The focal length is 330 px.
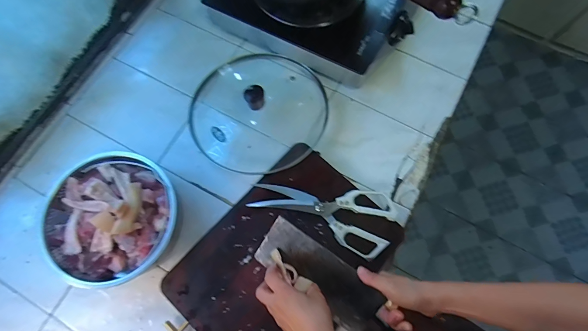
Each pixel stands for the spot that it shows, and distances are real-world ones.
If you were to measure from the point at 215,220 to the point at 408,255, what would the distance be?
85.8 cm

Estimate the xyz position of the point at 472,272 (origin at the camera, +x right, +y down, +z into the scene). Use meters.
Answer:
(0.654, 0.392, 1.194)

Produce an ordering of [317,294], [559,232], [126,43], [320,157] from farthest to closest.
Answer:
[559,232] > [126,43] > [320,157] > [317,294]

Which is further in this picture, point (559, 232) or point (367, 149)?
point (559, 232)

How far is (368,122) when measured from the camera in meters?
0.633

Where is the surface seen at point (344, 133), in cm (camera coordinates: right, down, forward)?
(9.6, -6.0, 62.0)

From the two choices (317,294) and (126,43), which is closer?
(317,294)

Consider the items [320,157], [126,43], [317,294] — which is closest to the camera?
[317,294]

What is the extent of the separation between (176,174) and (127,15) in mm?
367

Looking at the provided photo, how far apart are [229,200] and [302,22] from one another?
367 millimetres

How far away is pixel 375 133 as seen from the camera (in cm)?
62.8

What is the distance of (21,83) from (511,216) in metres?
1.519

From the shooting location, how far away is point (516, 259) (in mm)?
1212

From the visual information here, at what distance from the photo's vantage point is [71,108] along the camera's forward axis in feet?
2.127

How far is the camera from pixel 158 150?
61.8cm

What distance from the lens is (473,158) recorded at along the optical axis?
1.337m

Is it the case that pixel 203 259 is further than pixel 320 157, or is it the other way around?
pixel 320 157

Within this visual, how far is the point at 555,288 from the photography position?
36.6 centimetres

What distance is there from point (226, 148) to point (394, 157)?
1.046ft

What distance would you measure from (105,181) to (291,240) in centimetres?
32.4

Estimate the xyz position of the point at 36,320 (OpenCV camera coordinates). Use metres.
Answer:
(-0.422, 0.254, 0.534)

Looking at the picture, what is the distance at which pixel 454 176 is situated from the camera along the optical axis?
4.341 feet

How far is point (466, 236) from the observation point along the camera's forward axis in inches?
49.33
